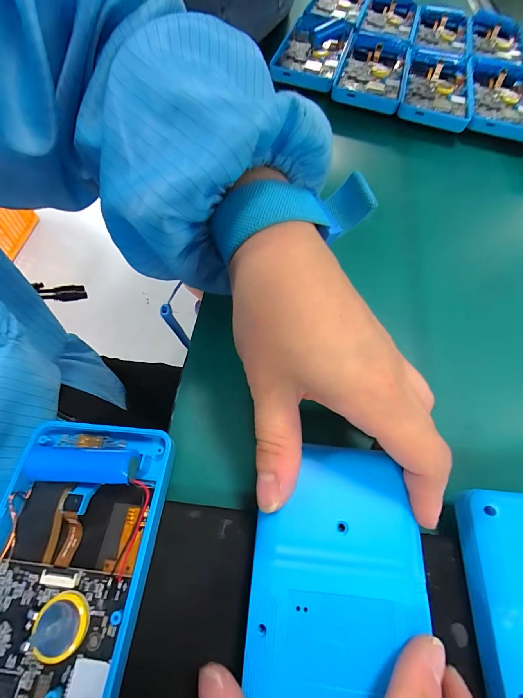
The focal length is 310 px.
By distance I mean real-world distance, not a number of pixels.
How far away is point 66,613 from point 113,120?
0.195 m

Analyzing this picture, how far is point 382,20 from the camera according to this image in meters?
0.389

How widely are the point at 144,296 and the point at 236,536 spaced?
3.335ft

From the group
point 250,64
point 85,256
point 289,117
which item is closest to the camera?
point 289,117

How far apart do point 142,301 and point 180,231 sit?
1023 millimetres

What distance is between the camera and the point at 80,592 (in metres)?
0.128

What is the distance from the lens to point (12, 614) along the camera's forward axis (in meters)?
0.127

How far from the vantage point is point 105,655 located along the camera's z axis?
119mm

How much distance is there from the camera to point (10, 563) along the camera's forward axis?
135mm

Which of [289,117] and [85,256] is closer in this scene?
[289,117]

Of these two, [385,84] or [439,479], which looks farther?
[385,84]

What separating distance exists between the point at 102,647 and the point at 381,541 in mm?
115

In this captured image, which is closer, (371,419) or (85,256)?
(371,419)

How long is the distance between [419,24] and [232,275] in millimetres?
505

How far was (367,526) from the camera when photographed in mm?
133

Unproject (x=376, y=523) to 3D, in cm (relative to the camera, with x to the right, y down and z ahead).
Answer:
(5.0, 7.5, 13.3)

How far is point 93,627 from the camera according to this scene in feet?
0.403

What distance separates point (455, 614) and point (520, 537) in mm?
45

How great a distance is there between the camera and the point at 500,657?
12.0 centimetres

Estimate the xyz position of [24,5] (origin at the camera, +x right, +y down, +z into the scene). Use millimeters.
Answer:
(-101, -147, 133)

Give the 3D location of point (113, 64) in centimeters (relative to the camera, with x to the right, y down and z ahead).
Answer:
(-6.0, -11.6, 12.6)

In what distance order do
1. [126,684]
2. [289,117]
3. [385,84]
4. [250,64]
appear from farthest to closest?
[385,84], [250,64], [126,684], [289,117]

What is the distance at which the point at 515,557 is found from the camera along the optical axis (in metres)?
0.132
